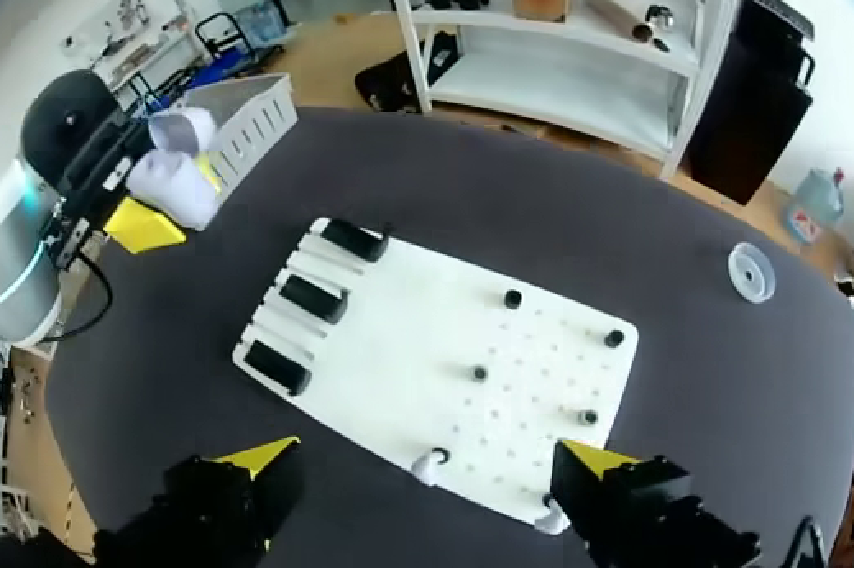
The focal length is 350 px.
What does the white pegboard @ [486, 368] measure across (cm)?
15.9 cm
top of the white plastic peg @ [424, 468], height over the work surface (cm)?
4.0 cm
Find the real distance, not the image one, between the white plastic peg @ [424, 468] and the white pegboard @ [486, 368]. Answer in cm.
8.4 cm
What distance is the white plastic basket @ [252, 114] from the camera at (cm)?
32.8 cm
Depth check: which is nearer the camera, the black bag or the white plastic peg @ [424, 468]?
the white plastic peg
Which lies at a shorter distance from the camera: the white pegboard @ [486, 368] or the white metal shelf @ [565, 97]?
the white pegboard
